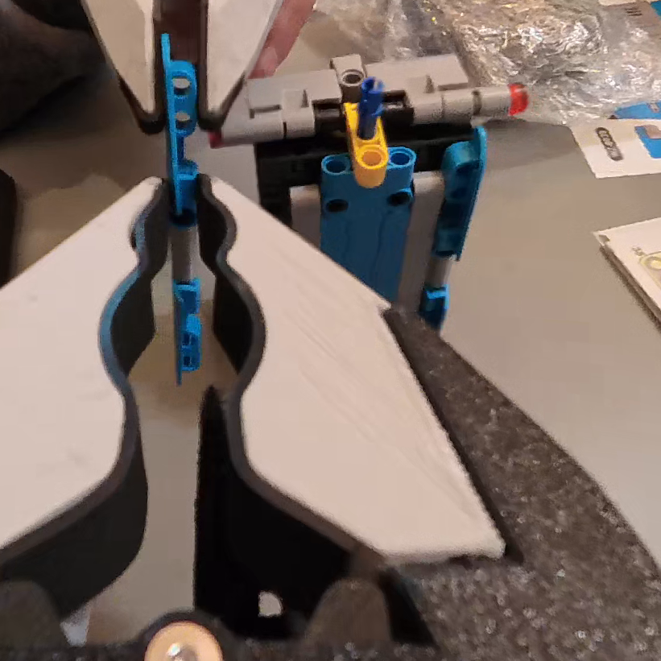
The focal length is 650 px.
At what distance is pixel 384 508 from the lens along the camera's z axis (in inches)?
2.89

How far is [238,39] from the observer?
5.43 inches

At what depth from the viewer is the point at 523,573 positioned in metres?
0.07

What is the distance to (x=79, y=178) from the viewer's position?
0.984ft

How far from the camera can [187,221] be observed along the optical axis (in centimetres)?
14.2

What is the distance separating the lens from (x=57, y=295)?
9.1 centimetres

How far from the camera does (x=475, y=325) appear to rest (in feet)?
0.87

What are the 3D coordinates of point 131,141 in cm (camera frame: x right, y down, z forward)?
(-10.7, -10.1, 31.5)

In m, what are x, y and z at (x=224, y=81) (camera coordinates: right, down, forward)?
(-0.025, -0.056, 0.136)

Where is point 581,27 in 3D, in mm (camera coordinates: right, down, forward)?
(103, -135, 296)

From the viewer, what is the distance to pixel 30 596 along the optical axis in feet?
0.19

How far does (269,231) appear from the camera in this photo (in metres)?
0.11
